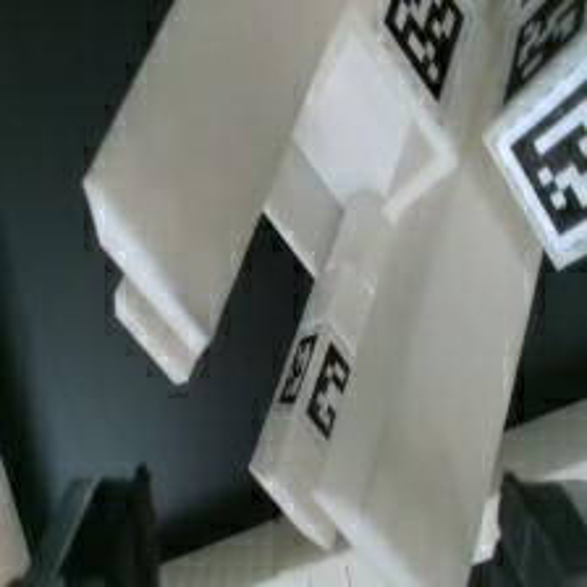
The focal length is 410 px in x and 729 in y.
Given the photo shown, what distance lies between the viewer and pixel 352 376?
0.132m

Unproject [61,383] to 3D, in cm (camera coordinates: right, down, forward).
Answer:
(-12.9, 2.9, 22.7)

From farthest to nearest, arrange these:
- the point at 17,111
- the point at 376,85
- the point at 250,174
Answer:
the point at 17,111 > the point at 376,85 > the point at 250,174

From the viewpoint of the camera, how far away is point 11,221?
0.697 feet

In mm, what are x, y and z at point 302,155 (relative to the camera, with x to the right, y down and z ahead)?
(3, -38, 212)

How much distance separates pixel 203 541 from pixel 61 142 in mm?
145

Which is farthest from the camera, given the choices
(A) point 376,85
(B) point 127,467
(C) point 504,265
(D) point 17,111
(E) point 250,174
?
(B) point 127,467

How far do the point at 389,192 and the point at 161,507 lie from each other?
0.170 meters

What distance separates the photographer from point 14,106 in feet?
0.668

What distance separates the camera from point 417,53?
0.119 metres

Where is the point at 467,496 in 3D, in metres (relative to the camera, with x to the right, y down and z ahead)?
(0.045, 0.031, 0.110)

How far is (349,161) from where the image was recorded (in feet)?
0.640

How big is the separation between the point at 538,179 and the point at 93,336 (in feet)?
0.688

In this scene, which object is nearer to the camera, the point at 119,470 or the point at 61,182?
the point at 61,182

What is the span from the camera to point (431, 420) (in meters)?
0.108

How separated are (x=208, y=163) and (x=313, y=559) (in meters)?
0.160

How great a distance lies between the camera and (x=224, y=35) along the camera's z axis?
99 millimetres

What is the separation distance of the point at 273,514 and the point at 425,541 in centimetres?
15.2

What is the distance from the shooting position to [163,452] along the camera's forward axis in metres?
0.235

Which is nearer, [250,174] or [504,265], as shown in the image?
[250,174]

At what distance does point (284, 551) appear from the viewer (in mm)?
228

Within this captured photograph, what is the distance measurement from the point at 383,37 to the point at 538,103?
0.131 ft

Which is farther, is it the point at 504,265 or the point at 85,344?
the point at 85,344
